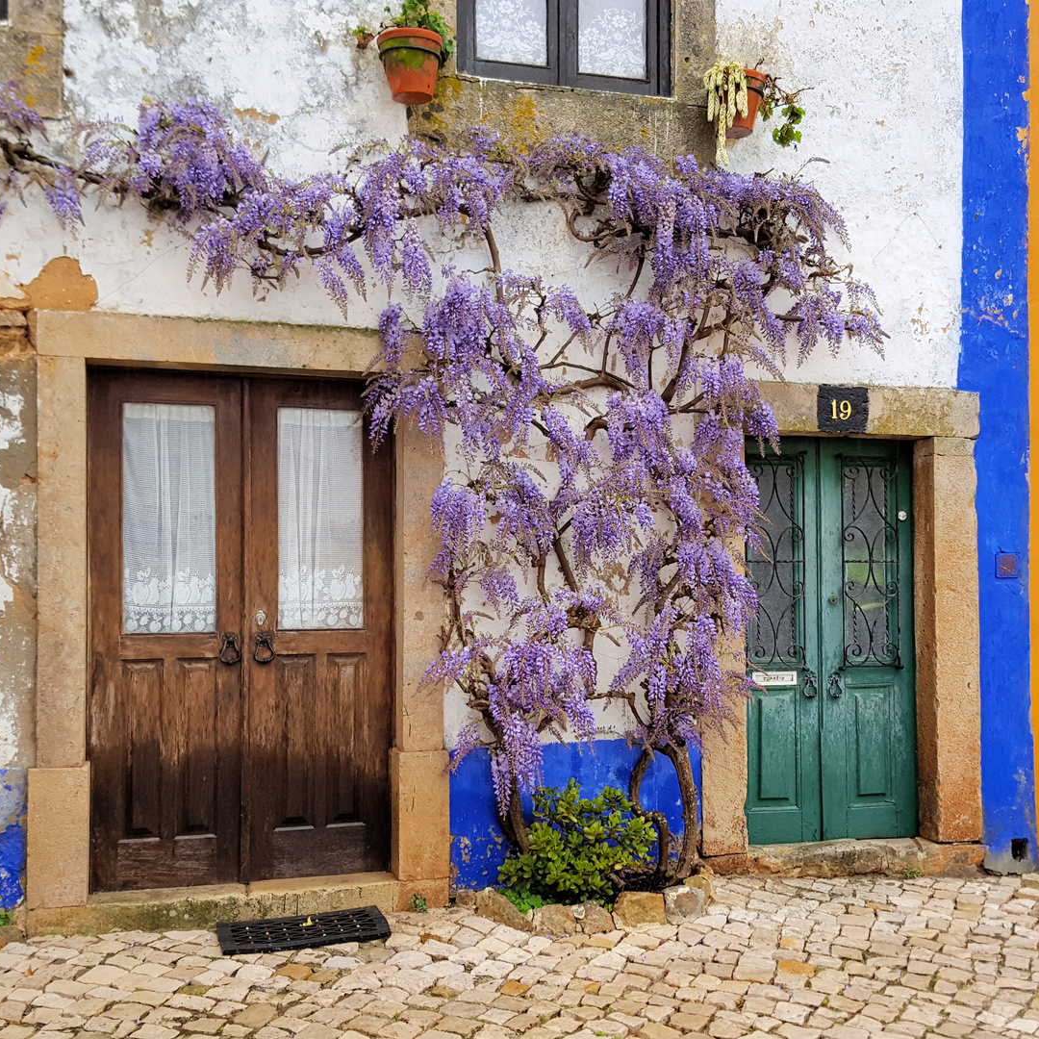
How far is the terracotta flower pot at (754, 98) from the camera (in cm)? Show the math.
Opposite edges: (757, 70), (736, 139)
Actual size ≈ 30.6 cm
Size in pixels = sqrt((757 - 736)^2 + (139 - 70)^2) = 72 px
Focal length ≈ 1230 px
Distance from the camera = focal length * actual size / size in pixels = 1230 * 30.6 / 72 = 522.8 cm
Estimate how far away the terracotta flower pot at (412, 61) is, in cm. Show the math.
Opposite edges: (408, 27), (408, 105)
Actual size ≈ 29.9 cm
Size in pixels = 105 - 27 = 78 px
Distance from the camera = focal length * actual size / size in pixels = 1230 * 29.9 / 78 = 471.5 cm
